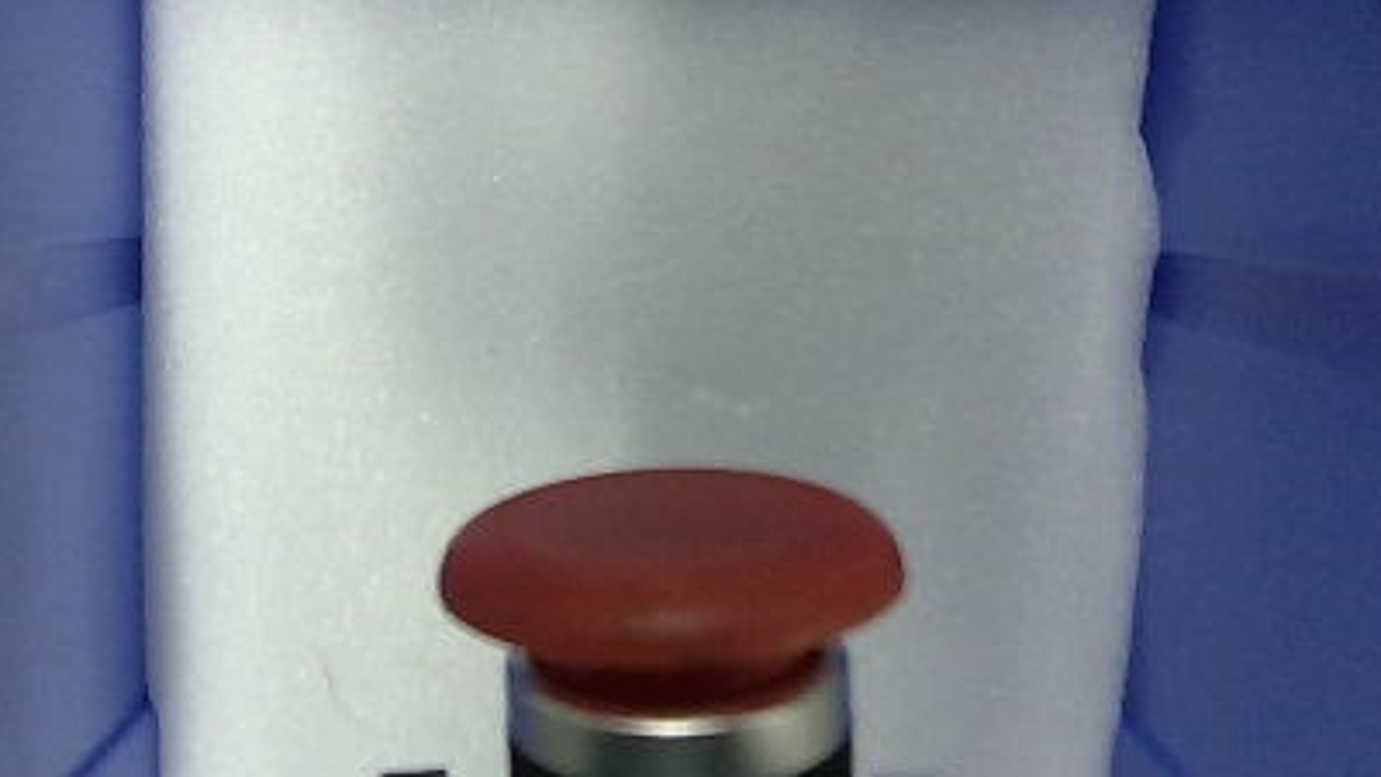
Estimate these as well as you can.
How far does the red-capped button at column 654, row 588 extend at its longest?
37mm

